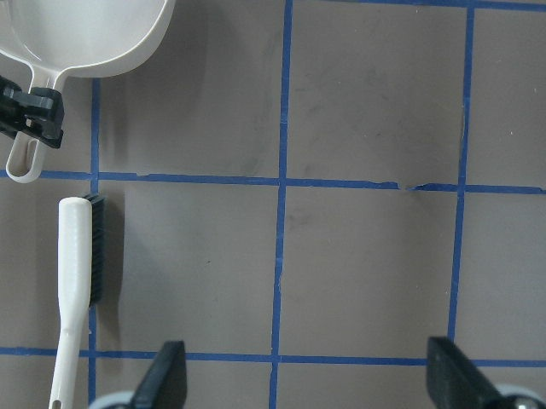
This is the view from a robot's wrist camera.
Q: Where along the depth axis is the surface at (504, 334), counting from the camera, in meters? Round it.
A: About 0.53m.
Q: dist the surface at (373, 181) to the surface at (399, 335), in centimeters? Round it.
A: About 21cm.
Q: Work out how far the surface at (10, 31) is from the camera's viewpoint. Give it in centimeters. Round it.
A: About 47cm.
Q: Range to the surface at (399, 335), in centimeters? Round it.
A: About 53cm.
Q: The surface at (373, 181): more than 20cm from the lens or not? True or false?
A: True.
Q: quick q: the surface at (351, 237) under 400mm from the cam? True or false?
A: False.
